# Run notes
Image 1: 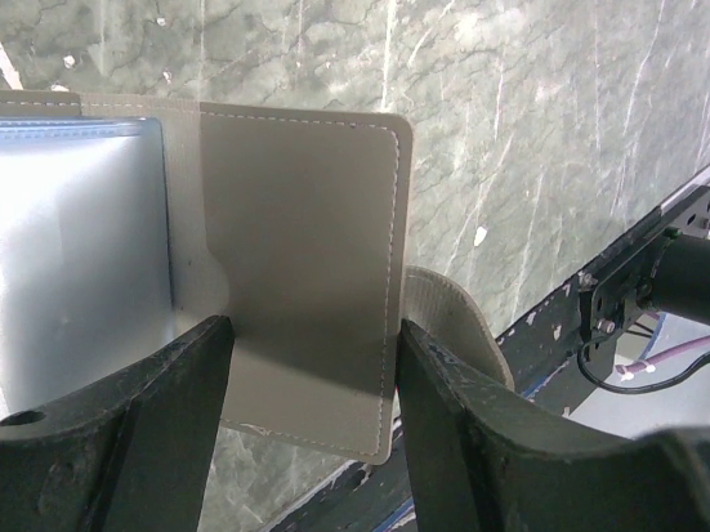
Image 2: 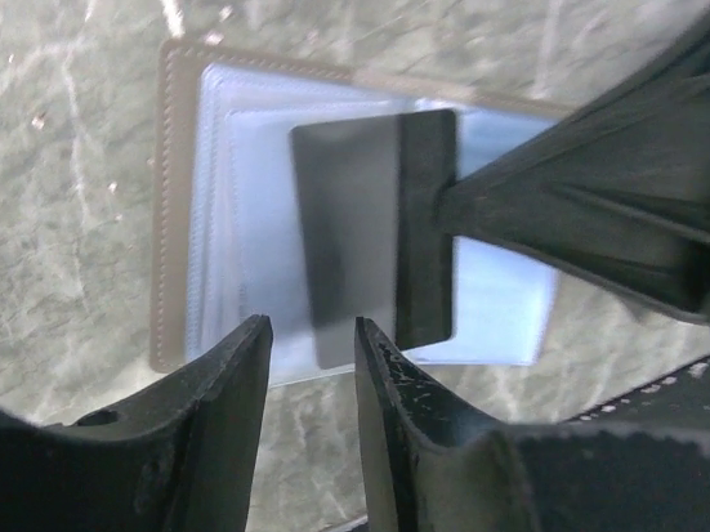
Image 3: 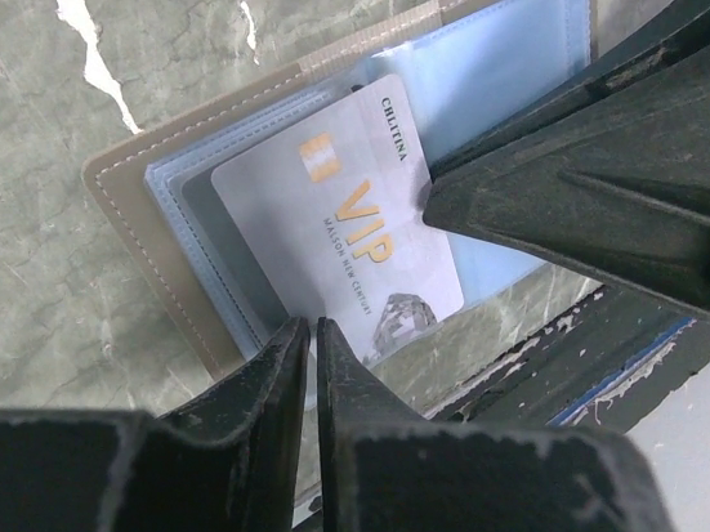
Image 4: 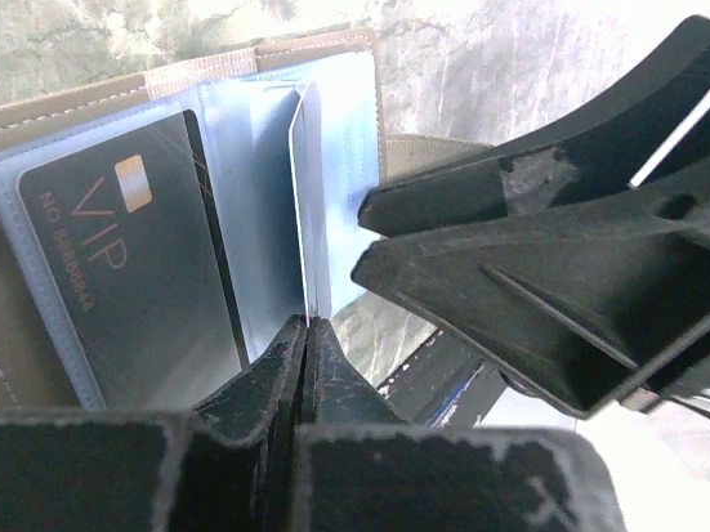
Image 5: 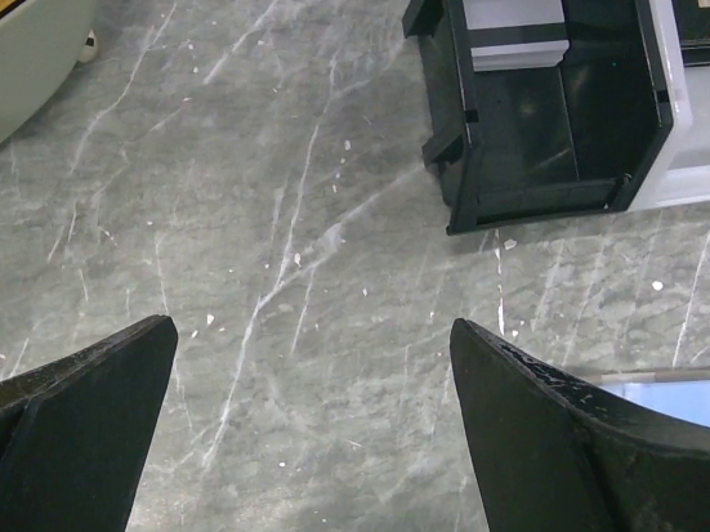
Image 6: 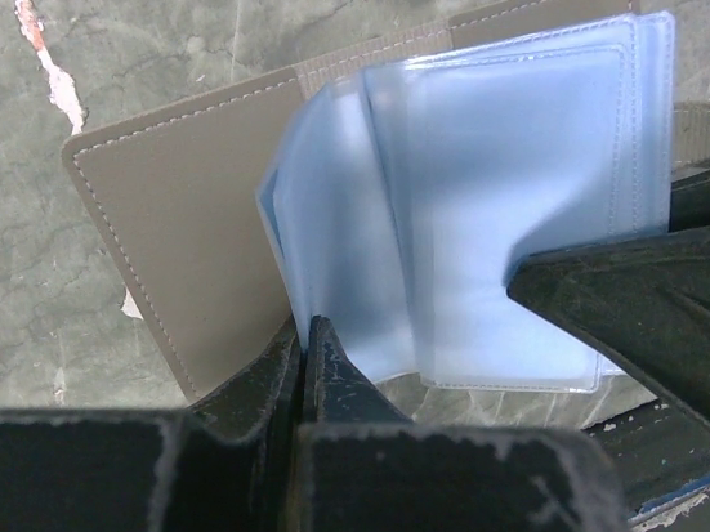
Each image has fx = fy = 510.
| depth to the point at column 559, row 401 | 20.3 cm |
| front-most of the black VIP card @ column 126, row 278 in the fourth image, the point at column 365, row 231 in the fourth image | the black VIP card @ column 126, row 278 in the fourth image |
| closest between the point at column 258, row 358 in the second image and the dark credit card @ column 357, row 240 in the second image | the point at column 258, row 358 in the second image |
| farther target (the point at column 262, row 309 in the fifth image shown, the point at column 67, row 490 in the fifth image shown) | the point at column 262, row 309 in the fifth image shown |
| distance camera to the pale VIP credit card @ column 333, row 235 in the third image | 14.3 cm |
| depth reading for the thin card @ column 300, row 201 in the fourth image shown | 14.4 cm |
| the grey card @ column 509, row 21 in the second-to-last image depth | 34.1 cm |
